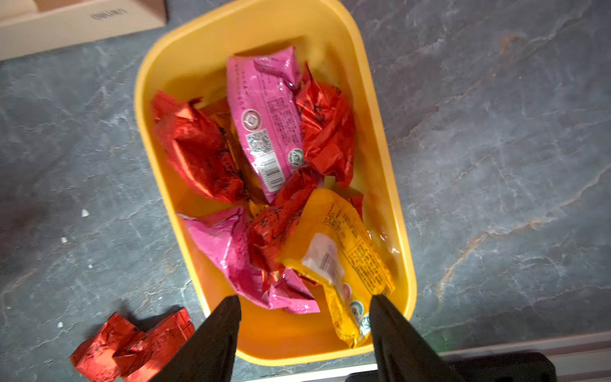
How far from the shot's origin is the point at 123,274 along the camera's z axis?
0.27 meters

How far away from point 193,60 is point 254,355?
225mm

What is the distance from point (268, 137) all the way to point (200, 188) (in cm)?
6.1

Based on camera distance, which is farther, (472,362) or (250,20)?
(472,362)

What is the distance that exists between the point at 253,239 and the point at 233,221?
0.72 inches

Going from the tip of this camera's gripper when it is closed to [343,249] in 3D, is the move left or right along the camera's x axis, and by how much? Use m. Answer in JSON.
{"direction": "right", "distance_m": 0.026}

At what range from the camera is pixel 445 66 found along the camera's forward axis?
184 mm

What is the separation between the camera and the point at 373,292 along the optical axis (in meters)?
0.15

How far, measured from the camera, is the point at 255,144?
0.17 meters

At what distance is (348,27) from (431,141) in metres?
0.12

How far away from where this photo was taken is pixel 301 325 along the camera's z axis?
0.20 m

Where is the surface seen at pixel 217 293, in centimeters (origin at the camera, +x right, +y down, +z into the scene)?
(-7.2, 8.3, 18.3)

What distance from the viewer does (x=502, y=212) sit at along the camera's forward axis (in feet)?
0.64

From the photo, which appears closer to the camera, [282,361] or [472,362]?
[282,361]

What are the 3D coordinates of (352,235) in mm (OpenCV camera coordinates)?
(34, 28, 141)

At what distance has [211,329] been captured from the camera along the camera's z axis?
0.241ft

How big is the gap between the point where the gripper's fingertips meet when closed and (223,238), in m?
0.07

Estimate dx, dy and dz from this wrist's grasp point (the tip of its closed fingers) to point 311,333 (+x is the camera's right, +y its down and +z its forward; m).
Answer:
(0.008, 0.067, 0.091)

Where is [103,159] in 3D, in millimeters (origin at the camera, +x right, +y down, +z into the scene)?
(-226, -31, 244)

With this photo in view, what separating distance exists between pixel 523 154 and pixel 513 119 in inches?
1.21

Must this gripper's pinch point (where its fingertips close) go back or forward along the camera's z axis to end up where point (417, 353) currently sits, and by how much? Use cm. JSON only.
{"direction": "back", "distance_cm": 3.0}

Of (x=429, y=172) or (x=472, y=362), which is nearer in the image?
(x=429, y=172)

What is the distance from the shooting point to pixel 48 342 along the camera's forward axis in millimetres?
299

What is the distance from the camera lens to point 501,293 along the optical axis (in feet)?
0.68

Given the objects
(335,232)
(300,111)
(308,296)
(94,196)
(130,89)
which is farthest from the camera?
(94,196)

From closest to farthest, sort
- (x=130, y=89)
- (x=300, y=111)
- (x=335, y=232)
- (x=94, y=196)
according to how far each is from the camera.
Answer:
(x=335, y=232), (x=300, y=111), (x=130, y=89), (x=94, y=196)

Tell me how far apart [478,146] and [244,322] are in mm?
256
